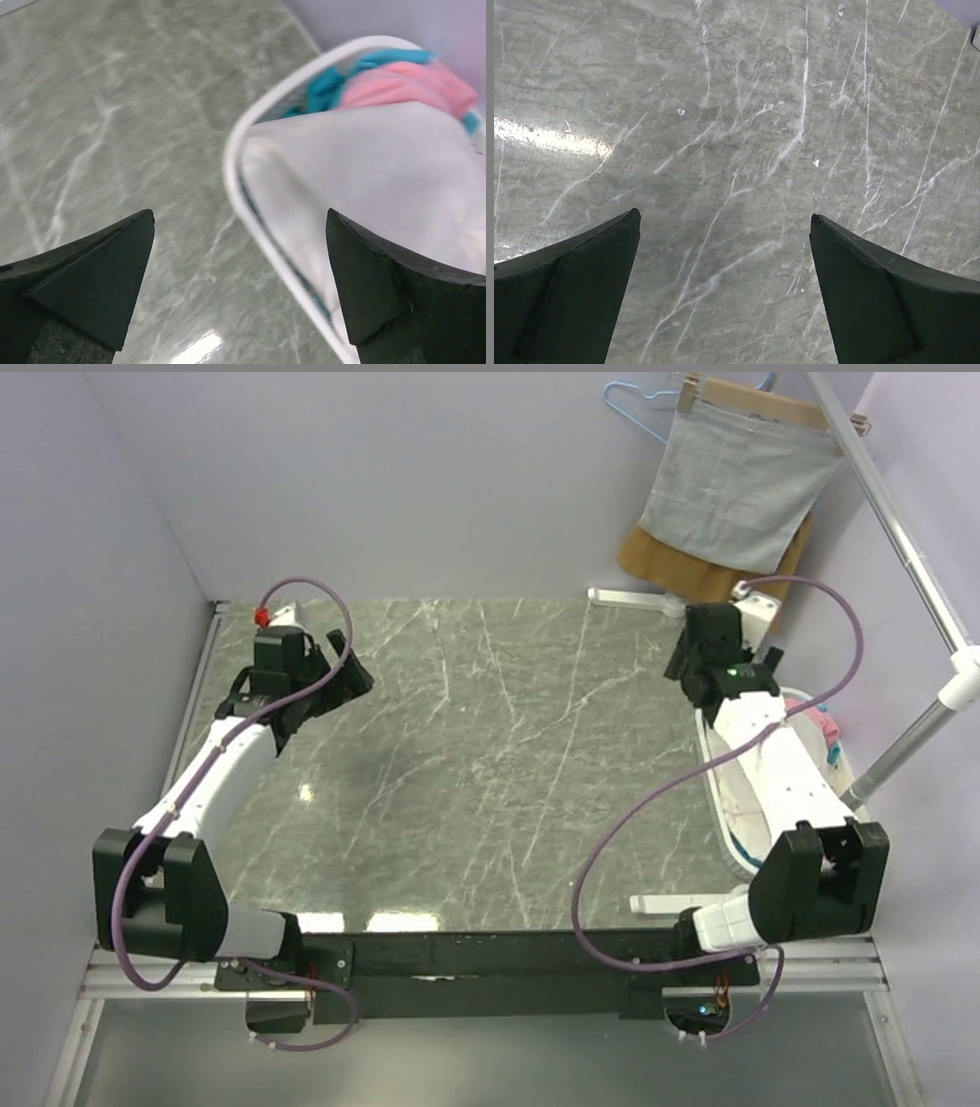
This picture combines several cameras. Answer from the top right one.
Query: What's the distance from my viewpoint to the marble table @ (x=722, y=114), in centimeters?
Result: Approximately 31.4 cm.
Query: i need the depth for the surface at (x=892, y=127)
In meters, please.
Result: The depth is 0.424 m.
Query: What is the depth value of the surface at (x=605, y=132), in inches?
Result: I'd estimate 10.5 in.
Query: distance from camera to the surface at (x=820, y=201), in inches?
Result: That's 14.7 in.
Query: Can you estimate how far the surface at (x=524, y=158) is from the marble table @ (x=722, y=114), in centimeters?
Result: Roughly 18.3 cm in a straight line.
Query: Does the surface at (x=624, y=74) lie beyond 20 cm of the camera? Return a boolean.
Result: True
